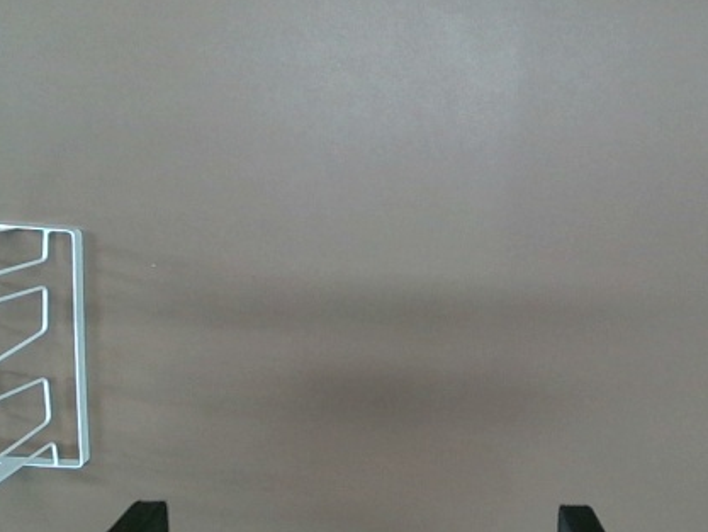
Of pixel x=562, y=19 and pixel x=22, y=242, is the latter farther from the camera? Yes.
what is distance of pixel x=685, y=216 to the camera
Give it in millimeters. Depth: 557 mm.
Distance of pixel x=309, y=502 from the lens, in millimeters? Depth: 640 mm.
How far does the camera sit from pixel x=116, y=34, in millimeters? Roughly 590 mm from the viewpoint.
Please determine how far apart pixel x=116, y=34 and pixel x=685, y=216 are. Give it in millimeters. That's roughly 523 mm.
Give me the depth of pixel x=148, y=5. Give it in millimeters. Roughly 582 mm from the viewpoint.
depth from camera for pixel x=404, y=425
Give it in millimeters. Around 617 mm.
